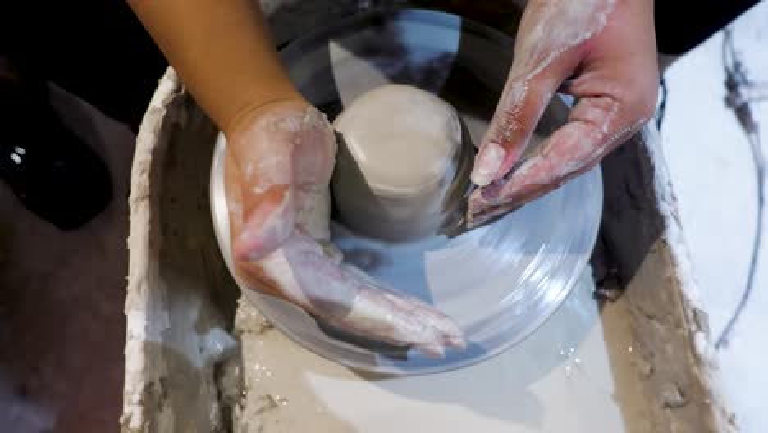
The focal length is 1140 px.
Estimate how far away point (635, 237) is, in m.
1.029
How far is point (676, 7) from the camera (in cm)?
110.8
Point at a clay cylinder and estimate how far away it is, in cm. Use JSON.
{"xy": [401, 164], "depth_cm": 86.4}
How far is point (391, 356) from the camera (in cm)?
94.4
